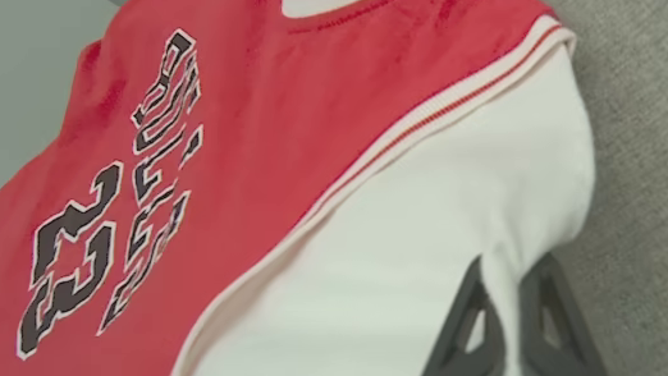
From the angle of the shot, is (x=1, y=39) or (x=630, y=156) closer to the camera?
(x=630, y=156)

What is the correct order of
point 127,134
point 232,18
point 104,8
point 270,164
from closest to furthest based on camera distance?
point 270,164 → point 232,18 → point 127,134 → point 104,8

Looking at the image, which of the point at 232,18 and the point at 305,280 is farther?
the point at 232,18

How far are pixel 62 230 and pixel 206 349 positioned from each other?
20.6 centimetres

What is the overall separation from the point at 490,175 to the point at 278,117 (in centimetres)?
11.4

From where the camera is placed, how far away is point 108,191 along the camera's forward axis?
324 millimetres

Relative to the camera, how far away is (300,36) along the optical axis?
0.241 m

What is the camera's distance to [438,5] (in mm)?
191

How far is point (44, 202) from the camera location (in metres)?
0.387

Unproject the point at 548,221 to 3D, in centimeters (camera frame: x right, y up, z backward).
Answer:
(3.9, -0.6, -11.2)

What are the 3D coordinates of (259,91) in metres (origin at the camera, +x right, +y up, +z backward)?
(-0.026, 0.036, -0.251)

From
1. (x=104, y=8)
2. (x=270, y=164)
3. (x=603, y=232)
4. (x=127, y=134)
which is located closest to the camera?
(x=603, y=232)

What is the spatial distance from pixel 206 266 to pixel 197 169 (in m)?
0.052

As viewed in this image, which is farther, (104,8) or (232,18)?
(104,8)

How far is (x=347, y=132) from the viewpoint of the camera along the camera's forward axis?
0.196 meters

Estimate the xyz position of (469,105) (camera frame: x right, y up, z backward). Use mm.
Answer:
(33, 20, -153)

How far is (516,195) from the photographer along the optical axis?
12.1cm

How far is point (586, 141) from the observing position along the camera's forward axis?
124mm

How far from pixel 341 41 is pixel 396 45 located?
27 mm

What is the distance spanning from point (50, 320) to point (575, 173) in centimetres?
26.1

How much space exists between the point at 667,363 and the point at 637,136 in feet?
0.184

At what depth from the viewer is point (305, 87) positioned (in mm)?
225

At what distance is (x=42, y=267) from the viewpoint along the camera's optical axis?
34.4 cm
